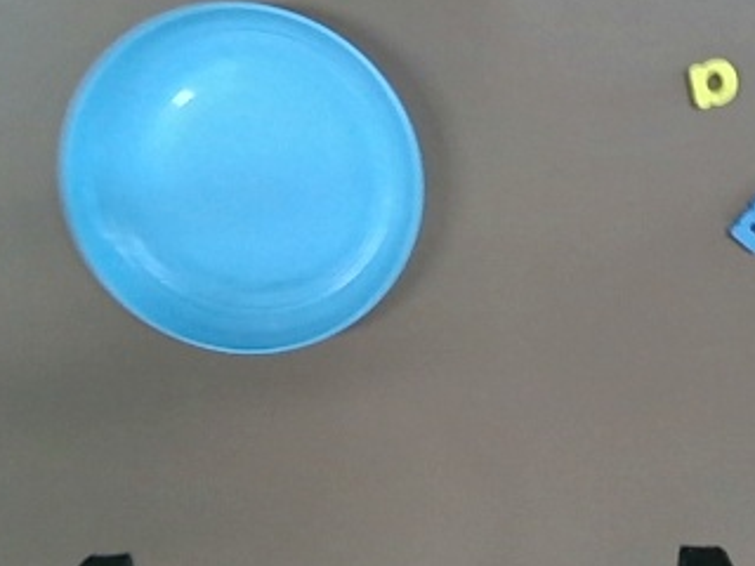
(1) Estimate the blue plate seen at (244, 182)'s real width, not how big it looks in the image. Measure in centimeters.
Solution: That'd be about 19.8 cm.
